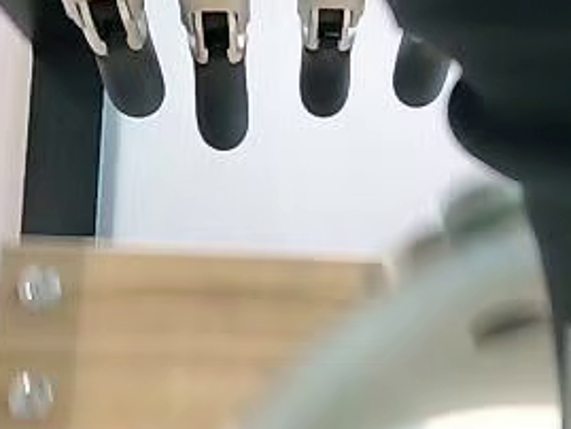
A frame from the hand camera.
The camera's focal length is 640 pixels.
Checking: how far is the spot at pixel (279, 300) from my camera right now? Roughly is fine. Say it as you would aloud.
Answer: fifteen centimetres
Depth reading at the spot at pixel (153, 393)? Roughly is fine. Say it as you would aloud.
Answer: fourteen centimetres
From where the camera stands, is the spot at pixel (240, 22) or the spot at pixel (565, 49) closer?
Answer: the spot at pixel (565, 49)
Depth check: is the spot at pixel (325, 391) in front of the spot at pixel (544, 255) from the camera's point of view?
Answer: nope
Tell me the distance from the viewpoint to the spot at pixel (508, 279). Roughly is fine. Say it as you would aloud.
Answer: fifteen centimetres
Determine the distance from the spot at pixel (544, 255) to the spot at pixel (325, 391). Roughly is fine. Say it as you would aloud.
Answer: nine centimetres
